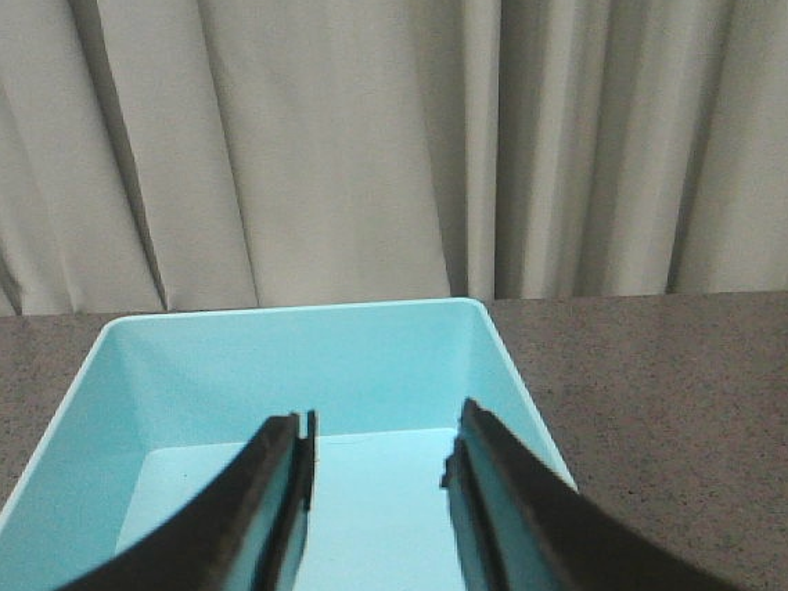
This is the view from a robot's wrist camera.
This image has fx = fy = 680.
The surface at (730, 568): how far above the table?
0 mm.
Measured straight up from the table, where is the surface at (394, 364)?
61 mm.
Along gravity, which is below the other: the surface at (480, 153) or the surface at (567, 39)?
The surface at (480, 153).
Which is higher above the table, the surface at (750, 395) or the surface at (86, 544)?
The surface at (86, 544).
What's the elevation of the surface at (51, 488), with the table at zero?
83 mm.
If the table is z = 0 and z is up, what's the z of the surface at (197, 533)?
244 mm.
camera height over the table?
303 mm.
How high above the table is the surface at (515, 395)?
97 mm.
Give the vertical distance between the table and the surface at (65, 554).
50 mm.
